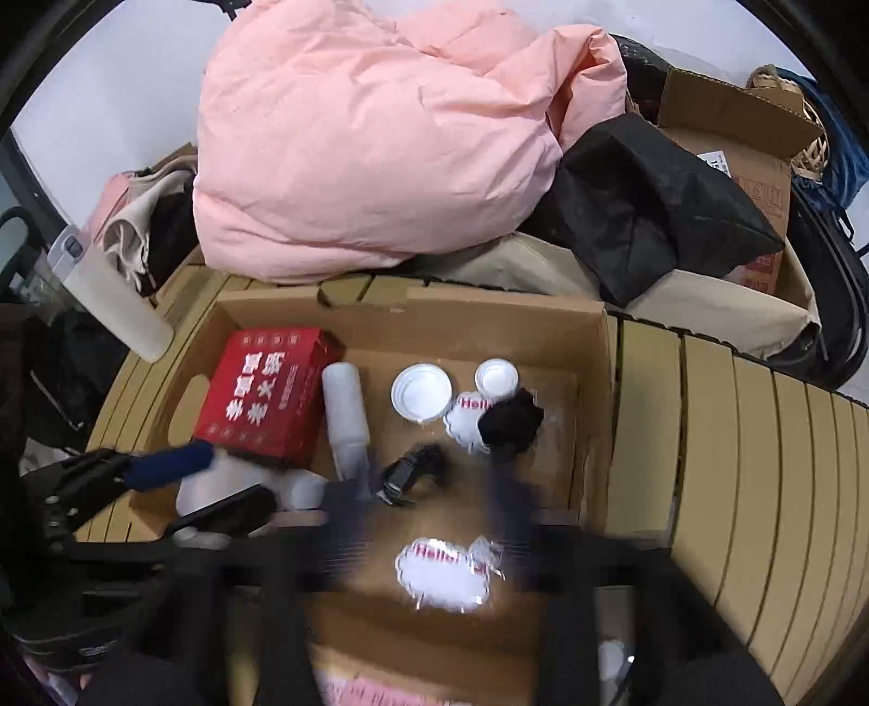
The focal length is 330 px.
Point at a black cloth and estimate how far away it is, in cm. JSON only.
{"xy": [641, 209], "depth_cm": 21.2}
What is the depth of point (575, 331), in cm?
18.9
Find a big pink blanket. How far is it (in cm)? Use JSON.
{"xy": [357, 140], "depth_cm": 19.1}
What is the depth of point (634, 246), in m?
0.23
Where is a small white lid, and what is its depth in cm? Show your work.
Position in the image: (421, 388)
Edge pixels: (392, 403), (451, 383)
Apparent span = √((451 − 392)² + (403 − 383)²) = 62 px
Physical span ≈ 4.2 cm
Distance from the camera = focal length × physical span / apparent span = 330 × 4.2 / 62 = 22.4 cm
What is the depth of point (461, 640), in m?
0.15
